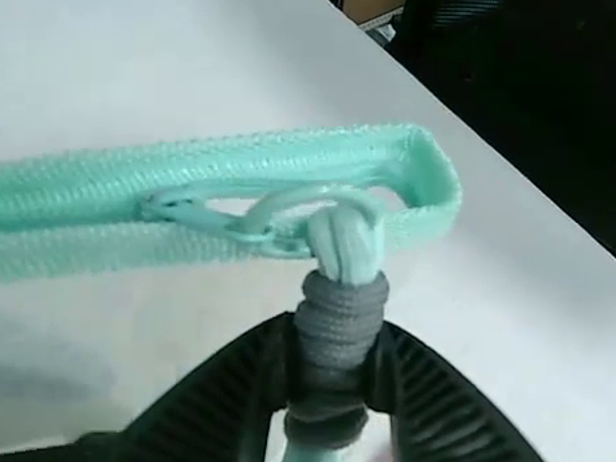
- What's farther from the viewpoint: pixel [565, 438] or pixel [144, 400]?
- Pixel [565, 438].
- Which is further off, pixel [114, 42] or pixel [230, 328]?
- Pixel [114, 42].
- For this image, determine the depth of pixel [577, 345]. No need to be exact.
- 39 centimetres.
